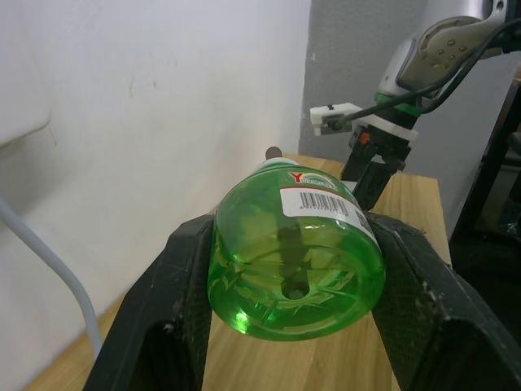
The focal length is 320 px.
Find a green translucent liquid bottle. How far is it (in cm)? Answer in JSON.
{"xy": [297, 257], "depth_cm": 7.1}
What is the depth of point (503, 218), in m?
0.888
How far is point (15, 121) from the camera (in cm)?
14.3
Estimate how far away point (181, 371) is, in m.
0.062
